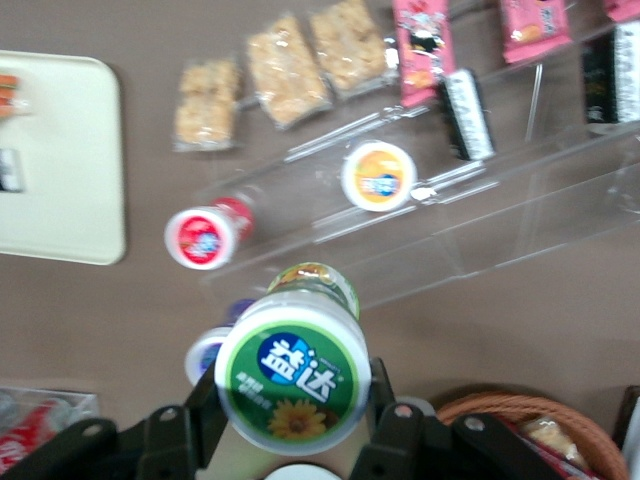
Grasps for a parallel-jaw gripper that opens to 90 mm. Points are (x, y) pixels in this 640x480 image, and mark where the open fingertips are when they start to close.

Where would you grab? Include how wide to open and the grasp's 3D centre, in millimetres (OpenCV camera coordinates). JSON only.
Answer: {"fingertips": [[431, 132], [488, 111]], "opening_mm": 52, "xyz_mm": [122, -107, 345]}

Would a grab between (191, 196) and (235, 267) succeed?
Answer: Yes

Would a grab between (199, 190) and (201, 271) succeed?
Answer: Yes

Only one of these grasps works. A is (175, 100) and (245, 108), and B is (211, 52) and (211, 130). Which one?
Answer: A

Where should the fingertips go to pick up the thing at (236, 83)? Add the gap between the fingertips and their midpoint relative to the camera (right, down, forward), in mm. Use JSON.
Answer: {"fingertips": [[177, 104], [245, 104]], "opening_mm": 83, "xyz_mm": [-133, -159, 449]}

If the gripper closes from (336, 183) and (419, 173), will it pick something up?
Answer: Yes

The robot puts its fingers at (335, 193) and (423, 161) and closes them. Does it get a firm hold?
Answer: Yes

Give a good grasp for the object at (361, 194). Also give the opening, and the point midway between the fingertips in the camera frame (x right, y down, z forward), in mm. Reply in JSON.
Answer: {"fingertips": [[337, 193], [418, 155]], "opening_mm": 77, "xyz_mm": [46, -57, 336]}

